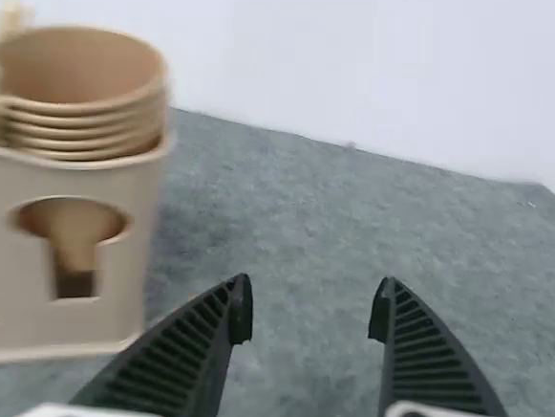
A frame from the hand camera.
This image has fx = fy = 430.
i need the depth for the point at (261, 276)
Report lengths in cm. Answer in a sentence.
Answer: The point at (261, 276) is at a depth of 34 cm.
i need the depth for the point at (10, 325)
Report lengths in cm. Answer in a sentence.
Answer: The point at (10, 325) is at a depth of 25 cm.
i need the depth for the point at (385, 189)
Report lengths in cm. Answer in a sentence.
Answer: The point at (385, 189) is at a depth of 46 cm.
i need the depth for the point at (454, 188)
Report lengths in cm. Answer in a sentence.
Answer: The point at (454, 188) is at a depth of 49 cm.
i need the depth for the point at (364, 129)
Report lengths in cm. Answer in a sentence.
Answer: The point at (364, 129) is at a depth of 55 cm.
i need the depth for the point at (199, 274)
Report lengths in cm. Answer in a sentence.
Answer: The point at (199, 274) is at a depth of 33 cm.
